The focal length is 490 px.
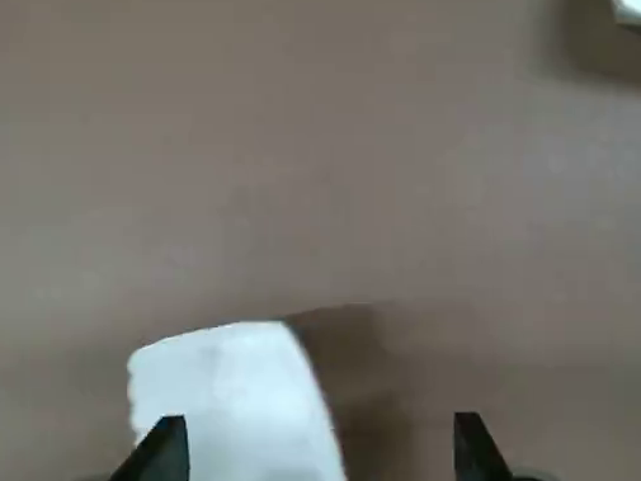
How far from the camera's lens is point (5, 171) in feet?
0.910

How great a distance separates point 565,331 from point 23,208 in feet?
0.923

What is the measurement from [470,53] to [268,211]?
119 mm

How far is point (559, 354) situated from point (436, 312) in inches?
2.22

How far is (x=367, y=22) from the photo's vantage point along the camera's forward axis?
23.2 cm

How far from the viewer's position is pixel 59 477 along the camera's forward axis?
26.6 centimetres

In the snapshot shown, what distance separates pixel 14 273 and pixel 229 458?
0.529ft

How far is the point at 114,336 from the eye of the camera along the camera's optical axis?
26.0 centimetres

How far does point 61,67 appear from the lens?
0.271m

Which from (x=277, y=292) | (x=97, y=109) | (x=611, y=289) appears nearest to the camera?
(x=611, y=289)

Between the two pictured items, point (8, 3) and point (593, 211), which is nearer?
point (593, 211)

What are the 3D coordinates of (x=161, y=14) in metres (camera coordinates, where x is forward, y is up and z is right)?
(0.258, 0.116, -0.081)

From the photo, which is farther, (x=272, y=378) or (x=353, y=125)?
(x=353, y=125)

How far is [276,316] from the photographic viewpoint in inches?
9.43

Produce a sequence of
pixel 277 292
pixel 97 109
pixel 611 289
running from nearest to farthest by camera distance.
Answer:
1. pixel 611 289
2. pixel 277 292
3. pixel 97 109

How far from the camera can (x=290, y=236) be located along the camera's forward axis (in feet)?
0.784

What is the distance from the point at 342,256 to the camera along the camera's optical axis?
0.233 m

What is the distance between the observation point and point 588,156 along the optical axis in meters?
0.207

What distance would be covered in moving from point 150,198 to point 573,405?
22.4cm

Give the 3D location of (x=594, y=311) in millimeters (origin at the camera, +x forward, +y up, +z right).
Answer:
(205, -31, 119)

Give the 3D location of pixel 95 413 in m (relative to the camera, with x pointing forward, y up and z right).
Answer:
(0.262, -0.091, -0.117)

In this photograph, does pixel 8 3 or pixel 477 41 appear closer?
pixel 477 41

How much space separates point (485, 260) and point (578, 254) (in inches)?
1.56
